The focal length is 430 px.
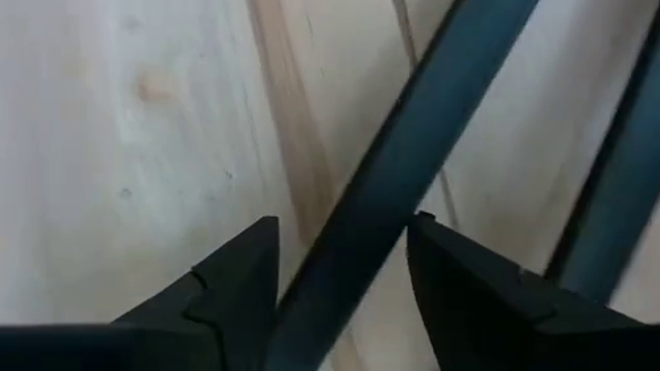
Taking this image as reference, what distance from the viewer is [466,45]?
117mm

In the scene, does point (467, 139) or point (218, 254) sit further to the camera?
point (467, 139)

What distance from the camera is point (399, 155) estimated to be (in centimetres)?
11.3

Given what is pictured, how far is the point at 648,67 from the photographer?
114mm

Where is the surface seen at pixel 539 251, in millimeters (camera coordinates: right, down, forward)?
(61, 19, 129)

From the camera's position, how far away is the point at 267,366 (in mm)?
108

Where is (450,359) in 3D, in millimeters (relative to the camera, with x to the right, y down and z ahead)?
(23, 33, 84)

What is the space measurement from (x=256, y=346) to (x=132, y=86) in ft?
0.27

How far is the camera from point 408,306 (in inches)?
4.92

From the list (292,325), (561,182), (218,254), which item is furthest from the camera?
(561,182)

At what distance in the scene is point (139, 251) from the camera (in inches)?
4.65

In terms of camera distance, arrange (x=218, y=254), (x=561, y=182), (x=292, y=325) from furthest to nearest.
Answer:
(x=561, y=182)
(x=292, y=325)
(x=218, y=254)

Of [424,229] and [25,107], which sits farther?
[25,107]

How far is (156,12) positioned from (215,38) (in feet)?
0.06

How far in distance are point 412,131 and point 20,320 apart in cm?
11.8

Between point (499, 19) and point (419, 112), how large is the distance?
0.04 m

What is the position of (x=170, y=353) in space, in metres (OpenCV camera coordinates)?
(-0.017, 0.018, 0.046)

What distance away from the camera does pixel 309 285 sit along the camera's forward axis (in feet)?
0.36

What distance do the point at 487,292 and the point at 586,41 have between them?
0.344 feet

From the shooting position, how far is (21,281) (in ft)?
0.38

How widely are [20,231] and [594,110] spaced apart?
0.17m

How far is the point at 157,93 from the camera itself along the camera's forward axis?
0.394 feet
